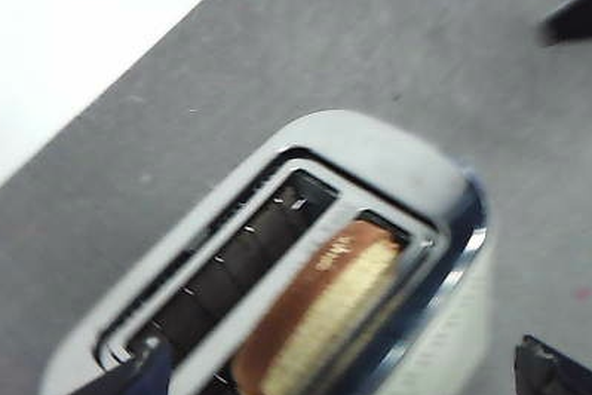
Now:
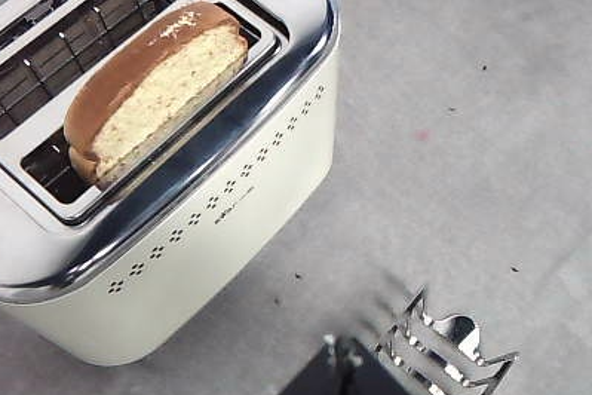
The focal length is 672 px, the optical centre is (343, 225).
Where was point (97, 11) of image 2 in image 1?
[250, 230]
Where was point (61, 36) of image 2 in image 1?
[219, 260]
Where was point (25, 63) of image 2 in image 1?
[187, 292]
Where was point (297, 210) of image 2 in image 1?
[458, 390]
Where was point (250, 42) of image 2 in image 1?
[401, 245]
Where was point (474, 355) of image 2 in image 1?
out of view
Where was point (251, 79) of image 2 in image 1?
[408, 285]
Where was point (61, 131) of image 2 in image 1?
[228, 369]
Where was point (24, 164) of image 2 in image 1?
out of view
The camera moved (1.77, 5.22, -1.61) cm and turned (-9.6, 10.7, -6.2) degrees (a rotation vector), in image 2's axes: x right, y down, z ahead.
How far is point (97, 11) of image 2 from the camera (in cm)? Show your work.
Match in image 1: (250, 230)
Lens distortion: small
Corrected for the turn = (250, 230) rotated by (9.6, -10.7, 6.2) degrees = (121, 96)
Shift in y = 96 - 11 = 85 px
Pixels from centre = 96 - 225 = -129 px
Depth = (focal length * move down - pixels from centre * move ahead) / shift = (672 * 5.22 - (-129) * (-1.61)) / 85 = (3507.84 - 207.69) / 85 = 3300.15 / 85 = 38.8 cm
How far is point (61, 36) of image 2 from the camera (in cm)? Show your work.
Match in image 1: (219, 260)
Lens distortion: small
Corrected for the turn = (219, 260) rotated by (9.6, -10.7, 6.2) degrees = (84, 124)
Shift in y = 124 - 36 = 88 px
Pixels from centre = 124 - 225 = -101 px
Depth = (focal length * move down - pixels from centre * move ahead) / shift = (672 * 5.22 - (-101) * (-1.61)) / 88 = (3507.84 - 162.61) / 88 = 3345.23 / 88 = 38.0 cm
